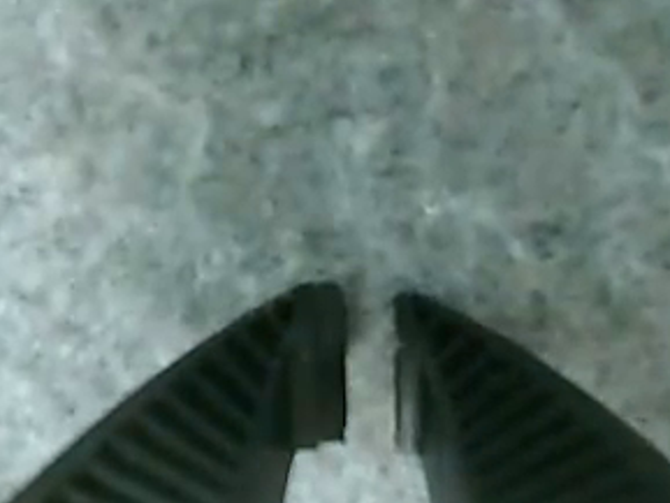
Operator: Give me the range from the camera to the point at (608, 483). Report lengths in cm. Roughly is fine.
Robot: 10cm
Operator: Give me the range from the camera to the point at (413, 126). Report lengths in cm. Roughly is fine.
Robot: 11cm
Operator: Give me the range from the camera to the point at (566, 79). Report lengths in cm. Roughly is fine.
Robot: 11cm
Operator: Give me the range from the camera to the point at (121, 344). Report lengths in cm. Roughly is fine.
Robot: 13cm
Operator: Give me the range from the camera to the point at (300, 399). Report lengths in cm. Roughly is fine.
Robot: 11cm
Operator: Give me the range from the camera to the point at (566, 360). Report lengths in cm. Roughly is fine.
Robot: 12cm
